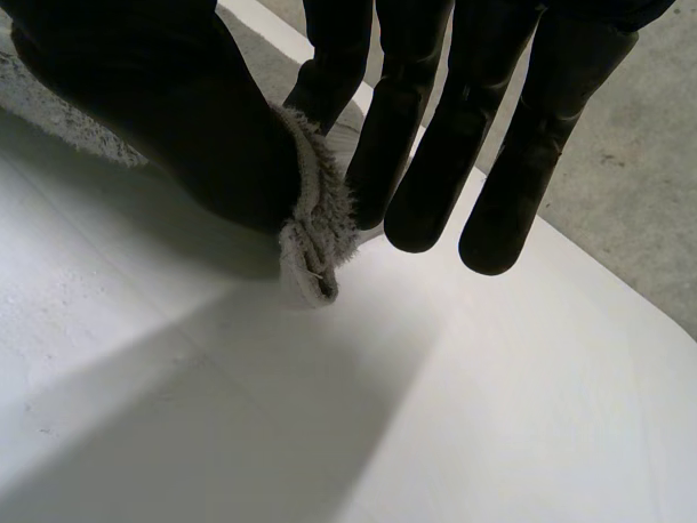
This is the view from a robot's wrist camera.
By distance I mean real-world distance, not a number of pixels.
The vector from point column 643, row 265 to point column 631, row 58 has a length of 0.258 m.
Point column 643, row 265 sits 0.587 m from the camera.
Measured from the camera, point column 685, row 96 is 0.512 m away.
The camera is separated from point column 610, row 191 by 0.577 m.
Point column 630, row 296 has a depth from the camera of 0.543 m.
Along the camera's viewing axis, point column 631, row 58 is 0.524 m out.
